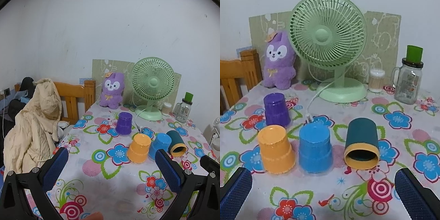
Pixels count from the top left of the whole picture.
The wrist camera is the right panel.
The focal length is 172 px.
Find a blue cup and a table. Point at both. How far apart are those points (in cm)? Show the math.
Blue cup: at (315, 149), depth ≈ 28.1 cm
Table: at (296, 208), depth ≈ 25.7 cm
Gap in the image plane ≈ 10.3 cm
Depth gap = 28.1 - 25.7 = 2.4 cm
Distance = √(gap in the image plane² + depth gap²) = √(10.3² + 2.4²) = 10.6 cm
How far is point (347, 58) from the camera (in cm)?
43.9
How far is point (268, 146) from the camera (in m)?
0.274
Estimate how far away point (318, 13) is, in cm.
37.0
